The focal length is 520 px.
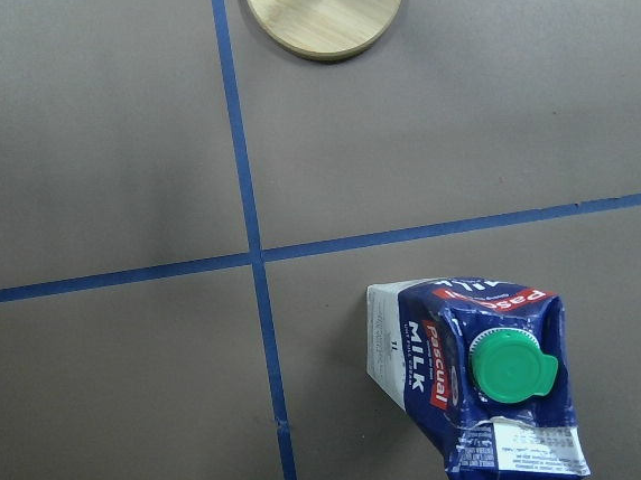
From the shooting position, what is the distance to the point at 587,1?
43.0 centimetres

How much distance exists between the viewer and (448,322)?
22.5 centimetres

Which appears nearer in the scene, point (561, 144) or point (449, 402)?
point (449, 402)

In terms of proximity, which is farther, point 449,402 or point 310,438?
point 310,438

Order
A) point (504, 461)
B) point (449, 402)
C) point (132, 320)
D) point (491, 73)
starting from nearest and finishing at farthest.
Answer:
point (504, 461)
point (449, 402)
point (132, 320)
point (491, 73)

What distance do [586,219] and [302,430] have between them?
284mm

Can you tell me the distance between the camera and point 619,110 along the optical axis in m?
0.428

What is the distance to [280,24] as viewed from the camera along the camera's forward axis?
1.324 feet

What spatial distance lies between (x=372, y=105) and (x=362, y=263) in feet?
0.412

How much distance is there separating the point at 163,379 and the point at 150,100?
21.6 centimetres

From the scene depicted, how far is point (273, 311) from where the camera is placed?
1.327 feet

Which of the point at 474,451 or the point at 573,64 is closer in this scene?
the point at 474,451

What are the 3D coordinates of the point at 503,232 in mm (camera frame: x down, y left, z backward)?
(-6, -147, -419)

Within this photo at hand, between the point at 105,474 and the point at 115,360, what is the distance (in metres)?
0.087

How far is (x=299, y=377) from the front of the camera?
404mm

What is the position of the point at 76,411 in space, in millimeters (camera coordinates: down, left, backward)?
(130, 184, -391)

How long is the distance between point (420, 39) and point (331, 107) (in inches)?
3.59

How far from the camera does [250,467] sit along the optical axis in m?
0.398

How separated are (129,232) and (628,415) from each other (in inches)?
16.68

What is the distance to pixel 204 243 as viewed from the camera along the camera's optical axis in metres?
0.403

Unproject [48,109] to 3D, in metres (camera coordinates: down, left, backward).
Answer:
(-0.100, 0.207, -0.399)

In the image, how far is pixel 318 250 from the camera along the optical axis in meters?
0.409

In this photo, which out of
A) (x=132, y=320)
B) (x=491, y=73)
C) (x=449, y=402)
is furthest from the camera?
(x=491, y=73)
